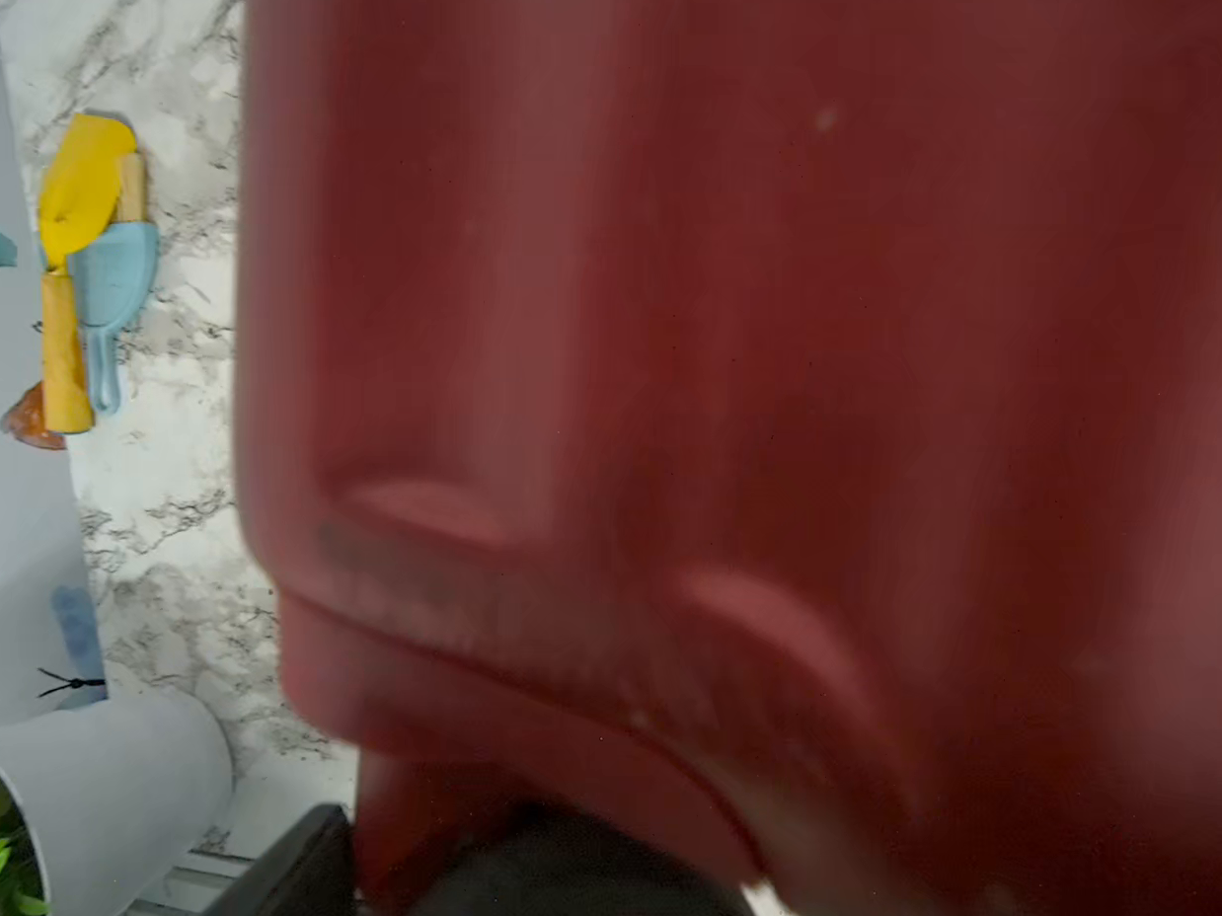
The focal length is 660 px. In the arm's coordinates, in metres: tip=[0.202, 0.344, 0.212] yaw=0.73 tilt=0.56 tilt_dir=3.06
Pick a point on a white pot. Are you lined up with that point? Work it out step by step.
White pot: pixel (129, 799)
Spot straight below the gripper: (814, 565)
Error right in the image ≈ -0.362 m
Error up in the image ≈ -0.147 m
Image right, in the arm's axes = (cos(yaw), sin(yaw)) = (cos(0.73), sin(0.73)) = (0.745, 0.667)
Image up, in the arm's axes = (-sin(yaw), cos(yaw)) = (-0.667, 0.745)
Move = error right · image right + error up · image up = -0.362 · (0.745, 0.667) + (-0.147) · (-0.667, 0.745) = (-0.172, -0.351) m
New position = tip + move = (0.202, 0.344) + (-0.172, -0.351) = (0.030, -0.007) m
Length of the move = √((-0.172)² + (-0.351)²) = 0.391 m
Lined up (within 0.02 m)? 0.391 ≥ 0.02, so no
